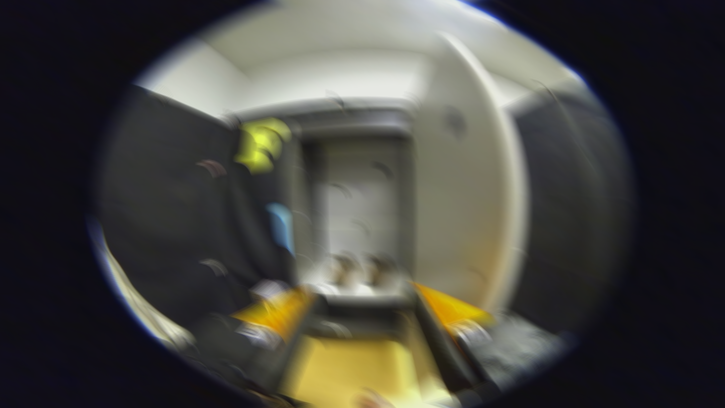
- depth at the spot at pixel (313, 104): 0.877 m
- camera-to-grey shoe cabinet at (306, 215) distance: 0.574 m
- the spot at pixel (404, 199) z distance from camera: 0.742 m
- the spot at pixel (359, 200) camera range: 0.747 m
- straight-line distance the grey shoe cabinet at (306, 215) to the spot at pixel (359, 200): 0.249 m
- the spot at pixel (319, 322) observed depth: 0.556 m
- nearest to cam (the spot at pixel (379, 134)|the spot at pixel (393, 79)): the spot at pixel (379, 134)
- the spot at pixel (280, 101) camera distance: 0.885 m
